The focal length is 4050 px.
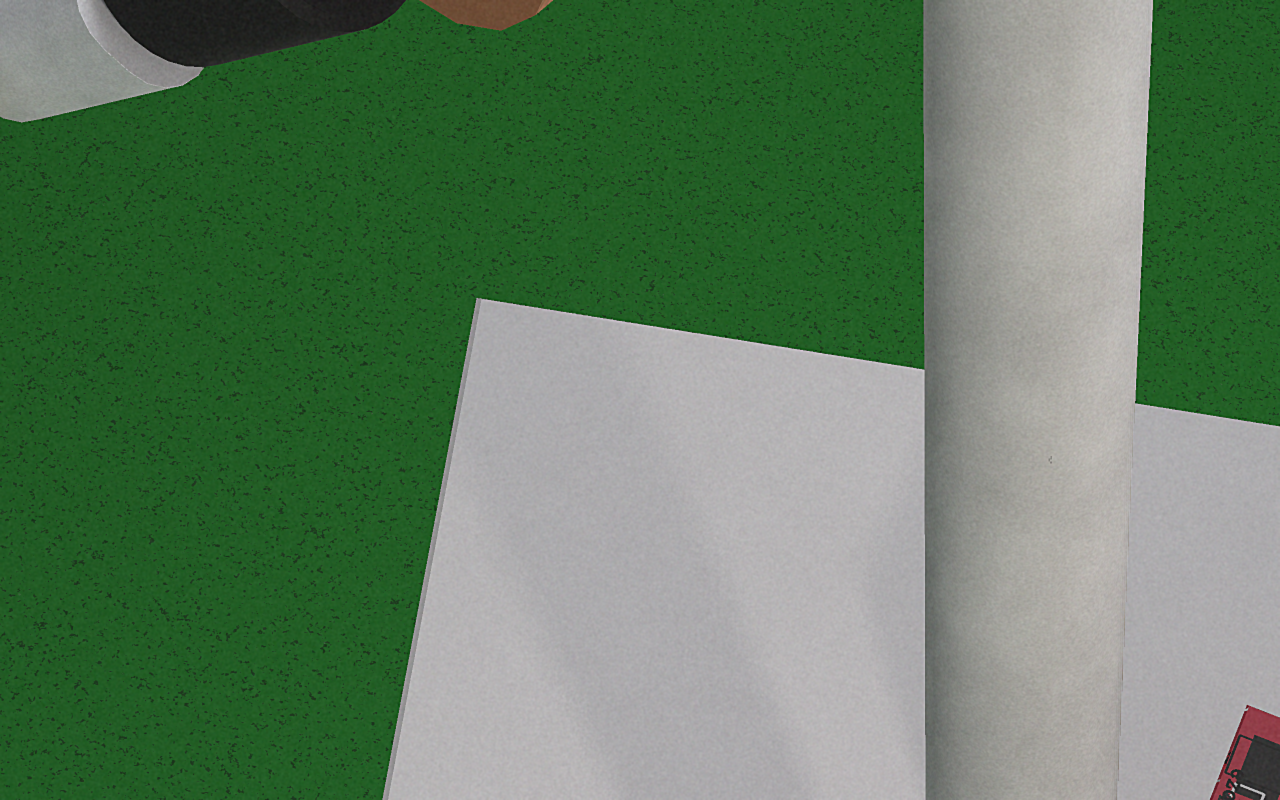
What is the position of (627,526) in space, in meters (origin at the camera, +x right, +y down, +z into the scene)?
(-0.005, 0.046, 1.469)

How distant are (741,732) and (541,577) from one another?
95 mm

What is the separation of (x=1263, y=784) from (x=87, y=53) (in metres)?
0.420

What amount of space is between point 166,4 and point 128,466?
4.379 ft

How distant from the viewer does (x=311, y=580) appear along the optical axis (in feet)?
7.570

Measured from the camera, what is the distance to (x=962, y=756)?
1006 mm

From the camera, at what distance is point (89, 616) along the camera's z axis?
2273 millimetres

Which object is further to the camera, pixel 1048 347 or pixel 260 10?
pixel 260 10

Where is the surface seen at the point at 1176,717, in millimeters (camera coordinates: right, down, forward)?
(191, 113, 1440)

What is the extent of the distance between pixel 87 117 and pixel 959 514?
64.64 inches

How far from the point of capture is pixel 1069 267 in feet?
2.926

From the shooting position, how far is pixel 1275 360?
2.506 meters

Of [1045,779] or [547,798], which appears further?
[547,798]

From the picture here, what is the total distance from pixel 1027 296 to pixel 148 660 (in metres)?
1.417

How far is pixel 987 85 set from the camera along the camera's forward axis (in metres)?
0.861

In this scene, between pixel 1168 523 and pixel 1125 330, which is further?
pixel 1168 523

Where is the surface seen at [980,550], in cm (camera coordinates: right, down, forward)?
(8.0, 3.5, 95.5)

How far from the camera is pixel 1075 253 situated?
890mm

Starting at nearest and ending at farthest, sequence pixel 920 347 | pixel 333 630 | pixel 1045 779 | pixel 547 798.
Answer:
1. pixel 1045 779
2. pixel 547 798
3. pixel 333 630
4. pixel 920 347

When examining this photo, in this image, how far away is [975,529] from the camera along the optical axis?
951mm

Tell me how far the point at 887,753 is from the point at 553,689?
11.9cm

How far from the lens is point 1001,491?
93.8cm

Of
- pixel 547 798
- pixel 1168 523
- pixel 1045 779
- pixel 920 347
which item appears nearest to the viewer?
pixel 1045 779
